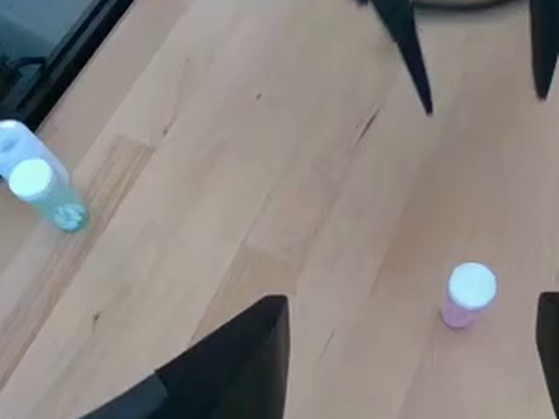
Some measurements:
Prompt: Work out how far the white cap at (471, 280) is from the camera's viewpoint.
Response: Roughly 339 mm

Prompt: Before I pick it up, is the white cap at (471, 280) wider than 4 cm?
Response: No

